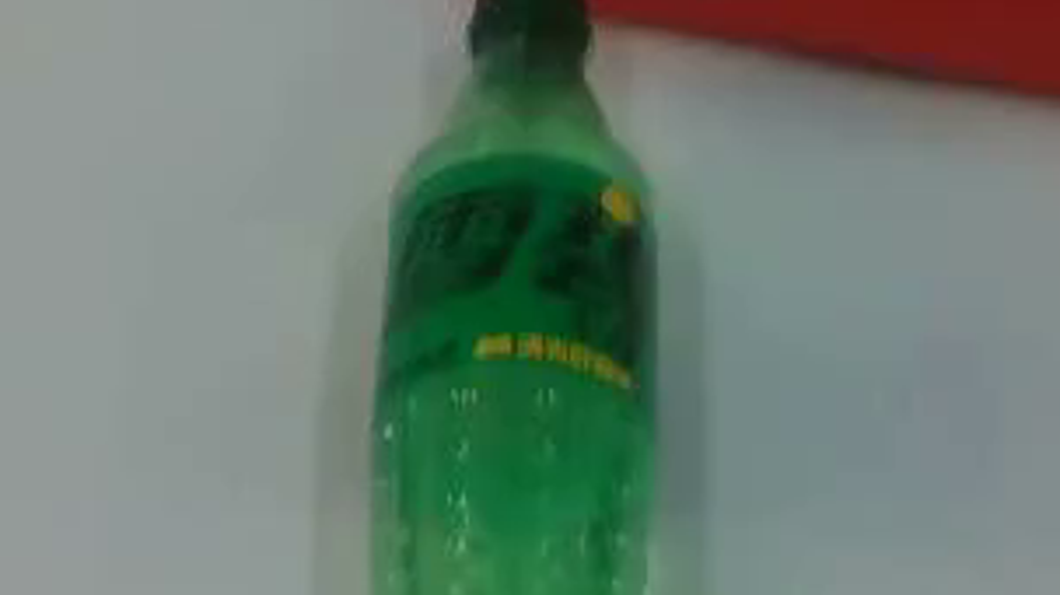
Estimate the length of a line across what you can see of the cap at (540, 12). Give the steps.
Physical span ≈ 2.8 cm
Opposite edges: (474, 12), (585, 12)
Apparent span = 585 - 474 = 111 px
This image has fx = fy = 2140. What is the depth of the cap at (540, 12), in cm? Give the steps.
Depth = focal length * physical span / apparent span = 2140 * 2.8 / 111 = 54.0 cm
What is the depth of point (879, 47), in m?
0.556
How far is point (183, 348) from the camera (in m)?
0.512
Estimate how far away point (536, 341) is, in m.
0.433
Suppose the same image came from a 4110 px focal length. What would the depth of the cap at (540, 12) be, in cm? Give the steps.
Depth = focal length * physical span / apparent span = 4110 * 2.8 / 111 = 103.7 cm
